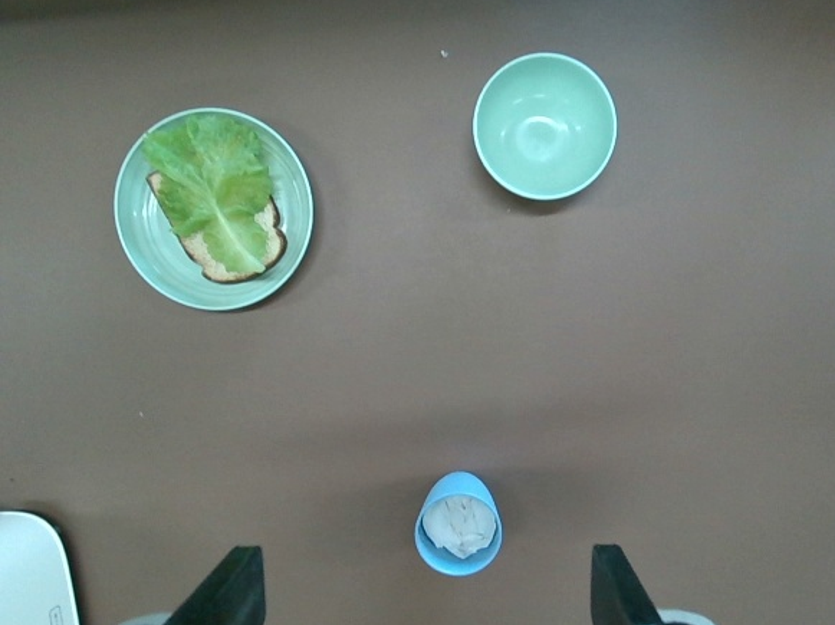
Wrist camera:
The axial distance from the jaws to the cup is 36.7 cm.
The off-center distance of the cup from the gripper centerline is 0.3 cm right.
